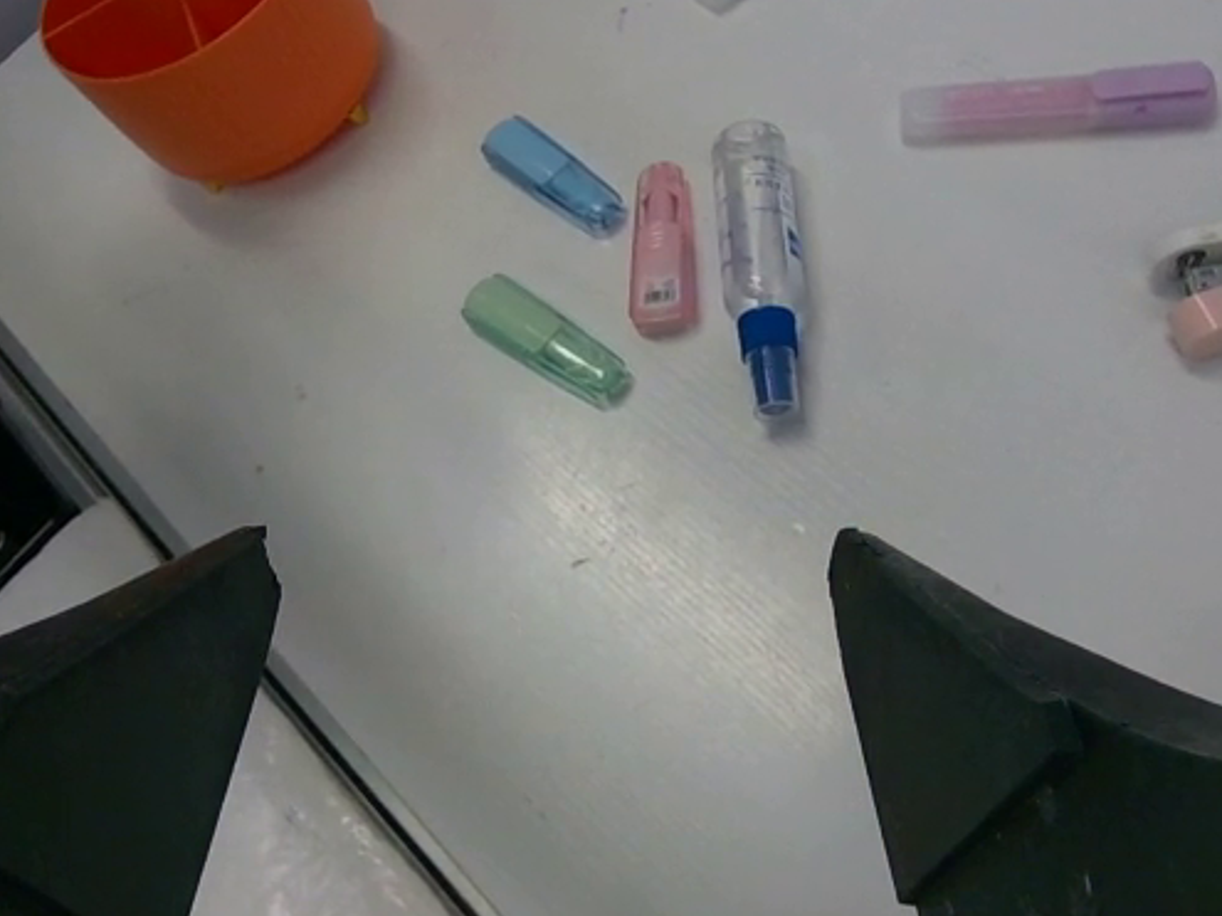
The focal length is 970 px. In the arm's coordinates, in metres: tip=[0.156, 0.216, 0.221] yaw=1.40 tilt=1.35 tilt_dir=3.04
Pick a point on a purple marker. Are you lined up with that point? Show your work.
Purple marker: at (1176, 92)
Where the gripper would land if lowered vertically: (754, 751)
Gap right in the picture ~ 0.183 m
Gap up in the picture ~ 0.235 m
Picture right, in the arm's axes = (cos(yaw), sin(yaw)) = (cos(1.40), sin(1.40)) = (0.170, 0.985)
Picture up, in the arm's axes = (-sin(yaw), cos(yaw)) = (-0.985, 0.170)
Move = gap right * picture right + gap up * picture up = 0.183 * (0.170, 0.985) + 0.235 * (-0.985, 0.170) = (-0.200, 0.220) m
New position = tip + move = (0.156, 0.216) + (-0.200, 0.220) = (-0.044, 0.436) m
Length of the move = sqrt((-0.200)**2 + 0.220**2) = 0.297 m
Lined up (within 0.02 m)? 0.297 >= 0.02, so no
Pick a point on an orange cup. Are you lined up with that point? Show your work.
Orange cup: at (223, 48)
Where the gripper would land if lowered vertically: (754, 751)
Gap right in the picture ~ -0.198 m
Gap up in the picture ~ 0.289 m
Picture right, in the arm's axes = (cos(yaw), sin(yaw)) = (cos(1.40), sin(1.40)) = (0.170, 0.985)
Picture up, in the arm's axes = (-sin(yaw), cos(yaw)) = (-0.985, 0.170)
Move = gap right * picture right + gap up * picture up = -0.198 * (0.170, 0.985) + 0.289 * (-0.985, 0.170) = (-0.318, -0.146) m
New position = tip + move = (0.156, 0.216) + (-0.318, -0.146) = (-0.162, 0.070) m
Length of the move = sqrt((-0.318)**2 + (-0.146)**2) = 0.350 m
Lined up (within 0.02 m)? 0.350 >= 0.02, so no
